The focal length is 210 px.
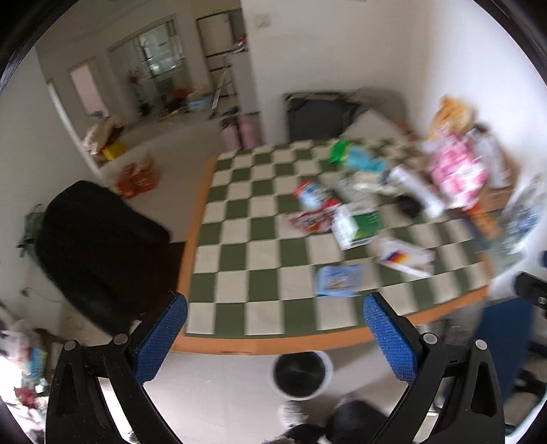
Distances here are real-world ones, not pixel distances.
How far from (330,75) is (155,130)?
3067 millimetres

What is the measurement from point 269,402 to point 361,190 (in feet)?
3.41

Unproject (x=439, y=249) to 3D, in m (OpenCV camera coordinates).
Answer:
(0.419, 0.065, 0.411)

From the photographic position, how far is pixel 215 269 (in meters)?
0.46

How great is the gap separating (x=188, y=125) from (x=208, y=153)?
1.14 metres

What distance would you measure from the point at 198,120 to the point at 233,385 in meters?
3.19

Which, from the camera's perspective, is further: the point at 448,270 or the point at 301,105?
the point at 301,105

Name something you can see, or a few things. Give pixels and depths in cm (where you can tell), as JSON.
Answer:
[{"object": "light blue packet", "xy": [337, 281], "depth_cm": 40.6}, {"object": "green-and-white checked table", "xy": [239, 259], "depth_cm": 47.5}, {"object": "small black bowl", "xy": [408, 205], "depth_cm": 50.2}, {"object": "black liner", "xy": [302, 375], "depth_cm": 78.5}, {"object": "black chair", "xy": [96, 239], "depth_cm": 62.9}, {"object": "blue stool", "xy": [501, 342]}]

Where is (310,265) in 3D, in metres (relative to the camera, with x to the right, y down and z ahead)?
(0.080, 0.093, 0.443)

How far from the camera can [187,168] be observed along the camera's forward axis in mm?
2005

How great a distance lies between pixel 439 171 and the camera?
1.708 ft

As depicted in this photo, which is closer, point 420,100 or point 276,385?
point 276,385

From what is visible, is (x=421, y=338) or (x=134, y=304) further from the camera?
(x=134, y=304)

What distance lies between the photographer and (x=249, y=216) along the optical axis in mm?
550

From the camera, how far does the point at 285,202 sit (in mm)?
566

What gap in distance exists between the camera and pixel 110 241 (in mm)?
693

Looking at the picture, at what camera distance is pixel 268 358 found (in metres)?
0.92

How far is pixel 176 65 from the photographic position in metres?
2.77
